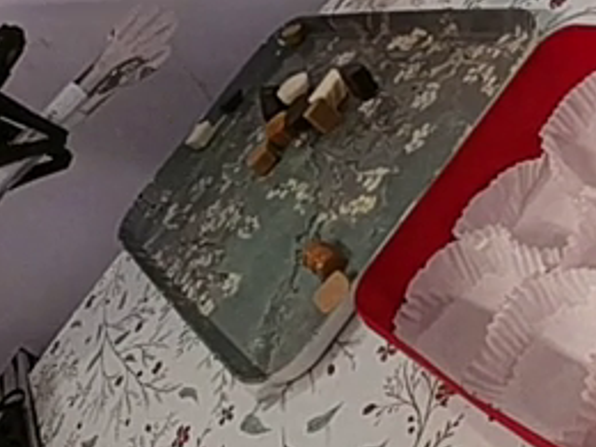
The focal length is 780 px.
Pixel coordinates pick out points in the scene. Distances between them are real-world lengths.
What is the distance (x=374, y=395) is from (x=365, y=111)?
26.1 cm

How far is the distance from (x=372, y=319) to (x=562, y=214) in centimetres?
10.4

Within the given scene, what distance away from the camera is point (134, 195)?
0.886 meters

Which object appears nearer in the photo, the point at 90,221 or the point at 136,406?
the point at 136,406

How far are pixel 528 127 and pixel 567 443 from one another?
0.586 feet

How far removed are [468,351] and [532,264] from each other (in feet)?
0.162

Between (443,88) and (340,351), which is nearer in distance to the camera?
(340,351)

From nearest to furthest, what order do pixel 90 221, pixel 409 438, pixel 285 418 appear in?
1. pixel 409 438
2. pixel 285 418
3. pixel 90 221

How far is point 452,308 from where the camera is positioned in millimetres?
371

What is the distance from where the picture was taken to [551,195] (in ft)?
1.220

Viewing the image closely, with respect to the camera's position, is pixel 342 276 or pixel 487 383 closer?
pixel 487 383

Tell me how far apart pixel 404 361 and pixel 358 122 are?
242mm

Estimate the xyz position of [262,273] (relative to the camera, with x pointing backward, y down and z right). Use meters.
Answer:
(-0.560, 0.036, -0.025)

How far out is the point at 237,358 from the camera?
0.504m

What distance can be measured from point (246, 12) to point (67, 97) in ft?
1.068

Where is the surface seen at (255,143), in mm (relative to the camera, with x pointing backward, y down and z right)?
(-721, -74, -39)

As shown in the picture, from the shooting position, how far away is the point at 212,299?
59.5 cm

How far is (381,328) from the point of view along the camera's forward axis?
342 mm

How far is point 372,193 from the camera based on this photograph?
0.515 metres

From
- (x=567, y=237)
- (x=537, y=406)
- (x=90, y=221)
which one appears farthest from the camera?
(x=90, y=221)

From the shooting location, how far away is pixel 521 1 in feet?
1.785

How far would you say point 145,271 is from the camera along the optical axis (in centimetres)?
70.3

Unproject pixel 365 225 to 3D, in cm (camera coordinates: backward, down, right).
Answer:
(-49.9, 0.1, 4.3)
